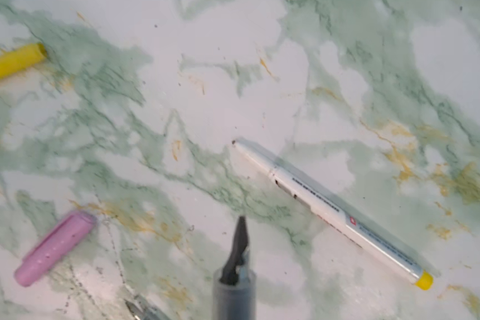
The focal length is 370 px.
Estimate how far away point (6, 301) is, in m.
0.236
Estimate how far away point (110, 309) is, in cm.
22.7
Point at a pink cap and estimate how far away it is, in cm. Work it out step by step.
Location: (74, 227)
Edges: (18, 282), (88, 213)
Size in pixels = √((88 − 18)² + (282 − 213)²) = 98 px
True size ≈ 6.0 cm
Distance from the camera = focal length × true size ÷ size in pixels = 370 × 6.0 ÷ 98 = 22.7 cm
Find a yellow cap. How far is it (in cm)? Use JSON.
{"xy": [7, 64], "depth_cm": 23.6}
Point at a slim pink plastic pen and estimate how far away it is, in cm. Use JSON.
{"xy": [234, 280], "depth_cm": 8.5}
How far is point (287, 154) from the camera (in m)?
0.218
